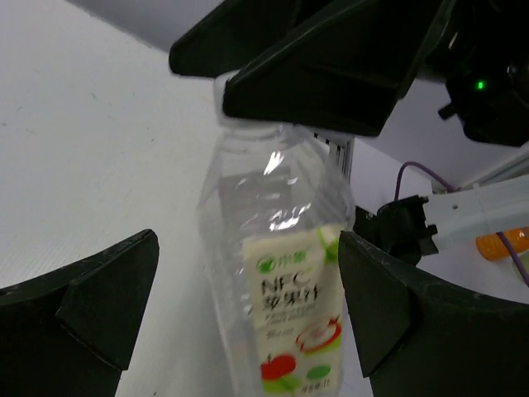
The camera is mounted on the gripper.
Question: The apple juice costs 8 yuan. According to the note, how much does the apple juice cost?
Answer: The apple juice costs 8 yuan.

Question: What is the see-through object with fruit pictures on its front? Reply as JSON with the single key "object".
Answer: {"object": "juice bottle"}

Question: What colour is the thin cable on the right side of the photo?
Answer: Purple

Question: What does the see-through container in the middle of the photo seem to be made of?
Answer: Clear plastic

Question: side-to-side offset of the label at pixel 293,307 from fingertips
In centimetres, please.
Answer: right by 2.6

